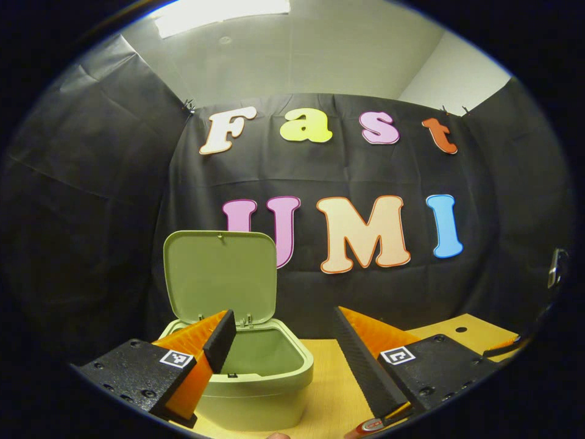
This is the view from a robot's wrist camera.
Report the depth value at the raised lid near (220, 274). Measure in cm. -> 29.0 centimetres.
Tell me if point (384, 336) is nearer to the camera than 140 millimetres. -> Yes.
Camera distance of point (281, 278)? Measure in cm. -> 64.5 centimetres.
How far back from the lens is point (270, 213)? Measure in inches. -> 27.4 inches.
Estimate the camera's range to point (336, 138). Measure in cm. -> 74.9 centimetres.
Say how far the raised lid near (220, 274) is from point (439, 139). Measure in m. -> 1.053 metres.
